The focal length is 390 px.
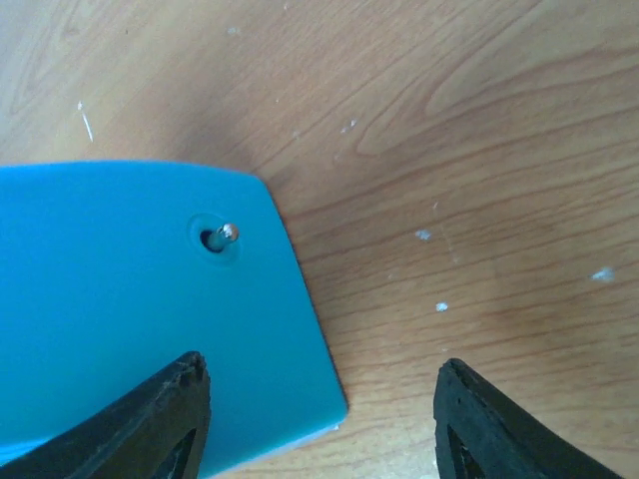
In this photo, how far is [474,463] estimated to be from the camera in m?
0.081

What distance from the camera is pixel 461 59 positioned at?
12.0 cm

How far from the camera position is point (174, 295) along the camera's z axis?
0.109 meters

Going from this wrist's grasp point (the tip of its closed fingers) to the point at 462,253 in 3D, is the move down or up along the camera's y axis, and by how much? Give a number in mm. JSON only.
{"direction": "up", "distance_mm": 28}

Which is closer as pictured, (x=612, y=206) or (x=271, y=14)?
(x=612, y=206)

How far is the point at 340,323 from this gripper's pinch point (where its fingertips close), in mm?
45

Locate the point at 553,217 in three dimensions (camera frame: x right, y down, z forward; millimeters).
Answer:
(63, -6, 105)

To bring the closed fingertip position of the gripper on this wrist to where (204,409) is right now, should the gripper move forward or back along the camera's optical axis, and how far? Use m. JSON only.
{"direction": "back", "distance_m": 0.017}

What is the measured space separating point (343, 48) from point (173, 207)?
84 millimetres

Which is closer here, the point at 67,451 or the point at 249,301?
the point at 67,451

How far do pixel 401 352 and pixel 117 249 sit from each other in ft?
0.299

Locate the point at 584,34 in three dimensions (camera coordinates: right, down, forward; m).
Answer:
(0.070, -0.054, 0.103)

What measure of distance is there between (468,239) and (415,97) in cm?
5.0

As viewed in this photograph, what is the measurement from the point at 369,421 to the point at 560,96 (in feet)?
0.378

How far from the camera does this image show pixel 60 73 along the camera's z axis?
10.78 inches

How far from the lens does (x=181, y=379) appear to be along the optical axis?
7.7 centimetres

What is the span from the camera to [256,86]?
168 mm

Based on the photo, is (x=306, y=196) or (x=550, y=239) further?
(x=306, y=196)

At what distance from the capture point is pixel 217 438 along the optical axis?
0.098 meters

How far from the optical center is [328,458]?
140 millimetres

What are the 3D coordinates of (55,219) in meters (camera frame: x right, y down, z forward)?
(-0.067, -0.005, 0.099)

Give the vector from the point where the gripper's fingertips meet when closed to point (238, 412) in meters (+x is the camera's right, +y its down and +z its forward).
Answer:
(-0.023, 0.015, 0.010)

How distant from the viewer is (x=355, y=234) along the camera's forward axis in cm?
13.8

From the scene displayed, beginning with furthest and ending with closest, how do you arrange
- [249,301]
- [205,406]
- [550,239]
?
[249,301] > [550,239] > [205,406]

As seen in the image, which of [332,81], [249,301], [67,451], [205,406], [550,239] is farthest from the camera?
[332,81]

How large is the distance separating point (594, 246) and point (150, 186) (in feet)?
0.417

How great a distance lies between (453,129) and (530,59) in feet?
0.089
